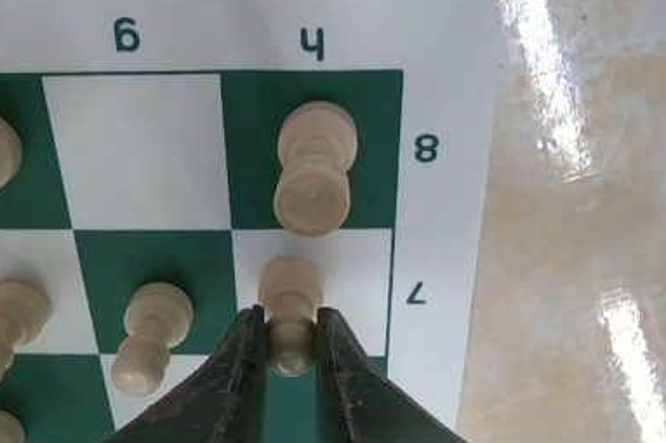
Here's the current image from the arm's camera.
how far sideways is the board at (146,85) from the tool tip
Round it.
Roughly 0.03 m to the left for the board at (146,85).
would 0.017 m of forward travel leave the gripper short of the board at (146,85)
Yep.
